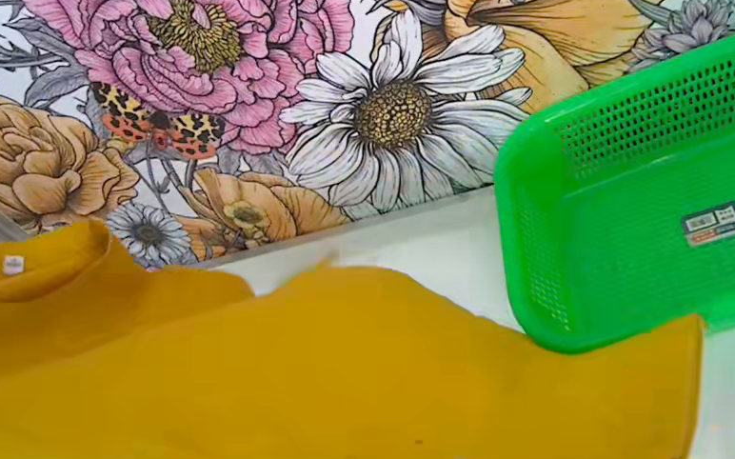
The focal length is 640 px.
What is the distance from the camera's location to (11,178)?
94.0 cm

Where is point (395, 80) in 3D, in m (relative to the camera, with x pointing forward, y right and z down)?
(0.696, 0.035, -0.155)

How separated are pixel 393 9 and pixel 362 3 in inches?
1.26

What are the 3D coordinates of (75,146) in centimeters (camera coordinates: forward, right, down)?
(87.0, -36.5, -10.6)

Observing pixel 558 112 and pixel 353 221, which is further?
pixel 353 221

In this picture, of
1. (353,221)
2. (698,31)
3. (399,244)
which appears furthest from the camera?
(353,221)

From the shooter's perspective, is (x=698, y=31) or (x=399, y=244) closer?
(x=698, y=31)

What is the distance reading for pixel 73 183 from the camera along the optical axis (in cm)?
93.0

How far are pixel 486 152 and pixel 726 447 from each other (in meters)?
0.387

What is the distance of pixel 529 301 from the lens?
1.750 feet

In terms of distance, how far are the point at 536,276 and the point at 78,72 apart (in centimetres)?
56.4

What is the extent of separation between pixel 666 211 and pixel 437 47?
28.3 cm

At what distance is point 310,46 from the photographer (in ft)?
2.239

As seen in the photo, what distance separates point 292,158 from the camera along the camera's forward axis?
32.19 inches

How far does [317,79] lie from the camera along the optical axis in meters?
0.714

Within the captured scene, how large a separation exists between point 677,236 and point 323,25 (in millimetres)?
410

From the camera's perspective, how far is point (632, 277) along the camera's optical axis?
0.597 metres

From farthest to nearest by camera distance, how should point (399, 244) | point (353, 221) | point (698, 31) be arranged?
point (353, 221) > point (399, 244) > point (698, 31)

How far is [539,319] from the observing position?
20.71 inches

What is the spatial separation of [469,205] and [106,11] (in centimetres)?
44.9

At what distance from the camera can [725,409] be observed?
0.498 meters

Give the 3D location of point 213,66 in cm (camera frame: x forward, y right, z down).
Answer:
(72.9, -16.7, -17.4)
